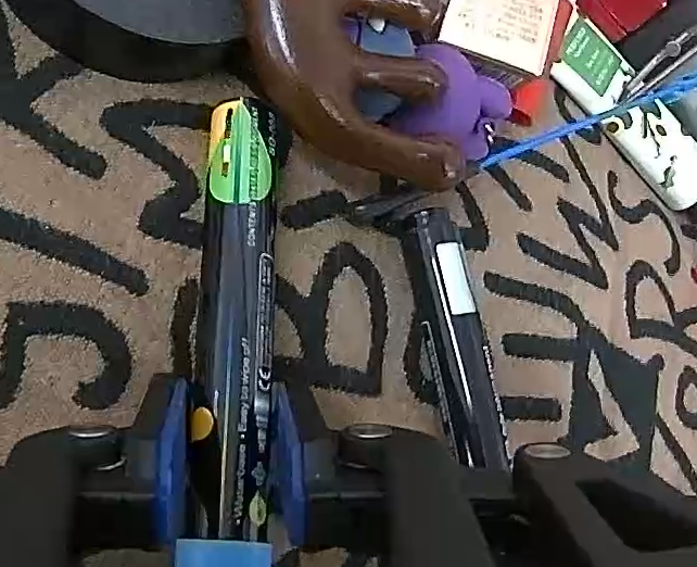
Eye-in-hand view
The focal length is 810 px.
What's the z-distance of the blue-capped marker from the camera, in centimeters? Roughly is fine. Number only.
15
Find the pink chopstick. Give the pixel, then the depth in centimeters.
No pink chopstick in this image.
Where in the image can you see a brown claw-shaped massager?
(337, 15)
